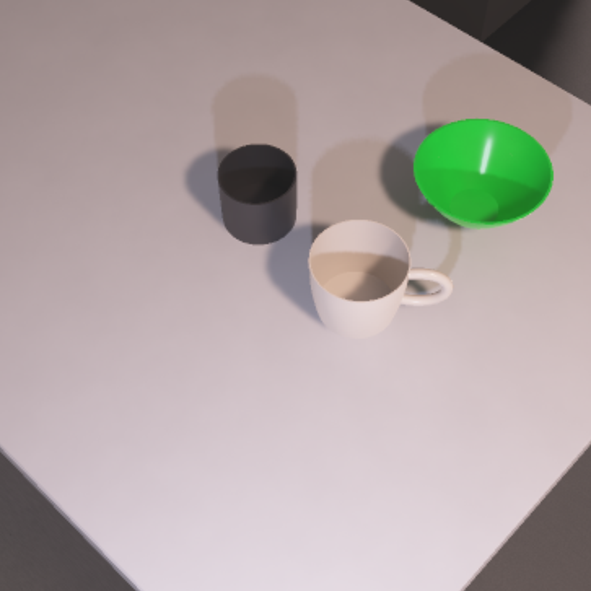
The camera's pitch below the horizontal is 57 deg.
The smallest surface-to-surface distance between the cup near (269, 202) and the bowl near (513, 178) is 10.9 cm.
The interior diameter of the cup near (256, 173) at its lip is 7.1 cm.
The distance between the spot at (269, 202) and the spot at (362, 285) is 11.7 cm.
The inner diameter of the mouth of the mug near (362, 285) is 8.6 cm.
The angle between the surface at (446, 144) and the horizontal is 59 deg.
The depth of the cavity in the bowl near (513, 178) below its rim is 5.7 cm.
